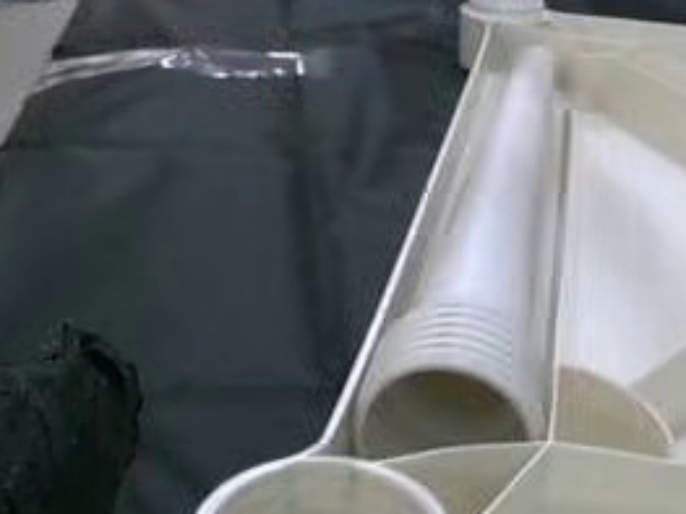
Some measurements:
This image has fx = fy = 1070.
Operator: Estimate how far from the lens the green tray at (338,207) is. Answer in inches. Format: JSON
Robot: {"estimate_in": null}
Operator: Find the distance between pixel (126,123) and the camera. Answer in inches. Format: JSON
Robot: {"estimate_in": 21.2}
Operator: How far away from the viewer does the loose white leg at (478,262) sit? Answer in inches. Format: JSON
Robot: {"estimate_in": 12.6}
Operator: distance camera pixel (181,319)
Answer in inches. Format: JSON
Robot: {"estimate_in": 14.6}
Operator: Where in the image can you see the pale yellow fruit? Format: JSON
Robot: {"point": null}
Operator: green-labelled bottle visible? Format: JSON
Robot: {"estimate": false}
